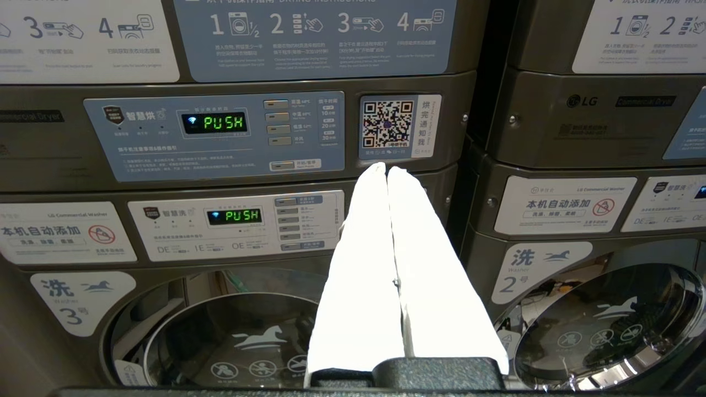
Q: Report the longest visible dimension of the washer label at column 550, row 205. (in inches)
A: 7.6 in
